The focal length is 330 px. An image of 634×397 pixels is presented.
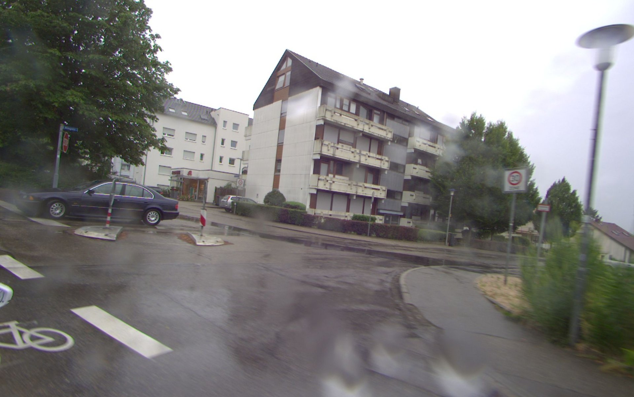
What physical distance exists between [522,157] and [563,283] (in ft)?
106

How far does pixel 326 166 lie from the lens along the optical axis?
2795 centimetres

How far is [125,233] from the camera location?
30.2 feet

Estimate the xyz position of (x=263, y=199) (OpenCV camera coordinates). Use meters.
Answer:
(-5.61, -0.78, 33.10)

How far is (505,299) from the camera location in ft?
22.1

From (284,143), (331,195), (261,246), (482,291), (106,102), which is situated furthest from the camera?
(284,143)

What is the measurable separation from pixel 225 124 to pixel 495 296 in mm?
53877

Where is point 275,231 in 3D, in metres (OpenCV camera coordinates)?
(-2.26, 1.23, 17.25)

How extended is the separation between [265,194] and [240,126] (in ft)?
89.8

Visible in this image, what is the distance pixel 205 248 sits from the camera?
29.5 ft

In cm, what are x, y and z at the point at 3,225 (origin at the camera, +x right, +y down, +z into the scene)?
(-759, 43, 785)

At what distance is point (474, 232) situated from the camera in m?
37.2

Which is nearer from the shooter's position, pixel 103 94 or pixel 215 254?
pixel 215 254

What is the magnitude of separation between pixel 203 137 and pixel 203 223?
48256mm

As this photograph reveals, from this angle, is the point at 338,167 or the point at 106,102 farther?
the point at 338,167

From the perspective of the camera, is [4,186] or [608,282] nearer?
[608,282]

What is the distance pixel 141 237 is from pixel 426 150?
31.1m

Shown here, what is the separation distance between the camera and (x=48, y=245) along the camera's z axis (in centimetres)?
652

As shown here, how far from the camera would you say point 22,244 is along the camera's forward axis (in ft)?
20.5

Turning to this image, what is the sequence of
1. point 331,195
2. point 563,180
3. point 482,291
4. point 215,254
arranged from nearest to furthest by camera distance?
point 482,291
point 215,254
point 331,195
point 563,180

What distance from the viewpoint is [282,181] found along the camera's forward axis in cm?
3034

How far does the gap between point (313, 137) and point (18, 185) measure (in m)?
18.5

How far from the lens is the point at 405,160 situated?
34086 mm
